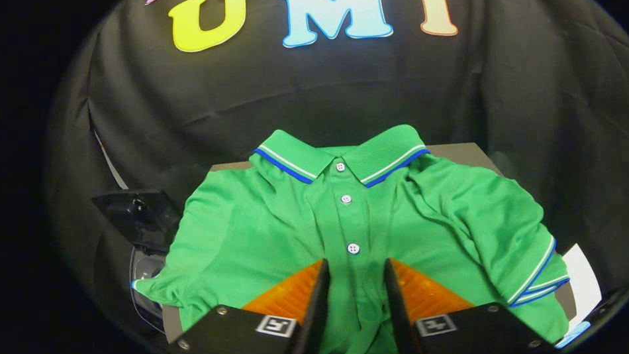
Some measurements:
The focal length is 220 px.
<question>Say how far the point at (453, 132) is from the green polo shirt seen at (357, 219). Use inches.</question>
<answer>33.9</answer>
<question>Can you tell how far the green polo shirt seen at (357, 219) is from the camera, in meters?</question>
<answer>0.174</answer>
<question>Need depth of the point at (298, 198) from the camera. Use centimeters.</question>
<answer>20.3</answer>
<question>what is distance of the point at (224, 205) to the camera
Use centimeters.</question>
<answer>21.6</answer>
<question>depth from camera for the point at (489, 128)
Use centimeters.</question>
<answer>62.8</answer>
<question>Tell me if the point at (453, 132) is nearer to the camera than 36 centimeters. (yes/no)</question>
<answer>no</answer>
